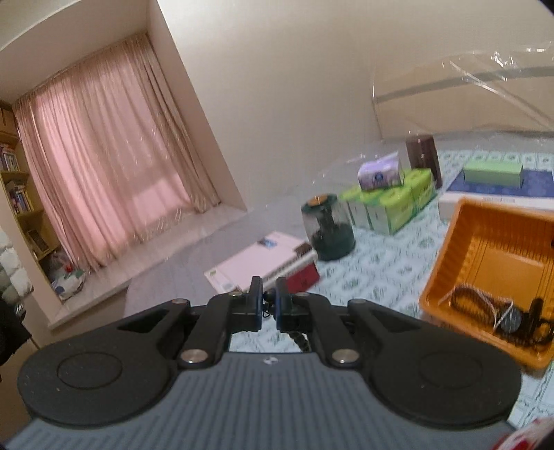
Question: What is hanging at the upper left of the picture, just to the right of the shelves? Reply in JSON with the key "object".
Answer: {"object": "curtain"}

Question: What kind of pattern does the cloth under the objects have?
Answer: It has small dark marks scattered over a pale background.

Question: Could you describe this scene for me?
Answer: A black two-fingered gripper reaches over a surface covered with a patterned cloth, where boxes, a dark jar and an orange tray holding cables are spread out. Behind it are a plain pale wall, a pinkish curtain and some shelves with books. The whole view is tilted.

Question: What's the distance from my viewpoint to the surface at (386, 51)? Tell me briefly.
Answer: The surface at (386, 51) sits about 1.36 meters away.

